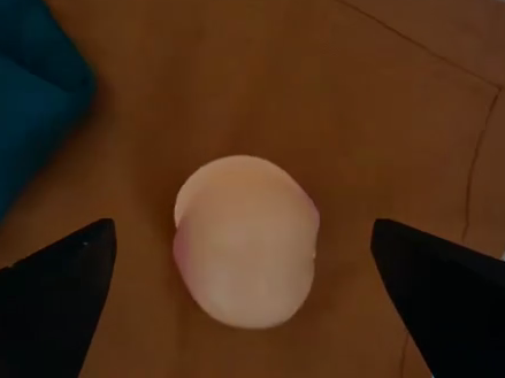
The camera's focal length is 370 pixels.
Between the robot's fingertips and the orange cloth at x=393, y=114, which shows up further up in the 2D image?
the orange cloth at x=393, y=114
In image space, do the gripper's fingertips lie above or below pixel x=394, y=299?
above
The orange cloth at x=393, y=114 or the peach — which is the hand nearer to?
the peach
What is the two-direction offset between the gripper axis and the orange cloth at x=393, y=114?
right by 6.5 cm, up by 2.7 cm
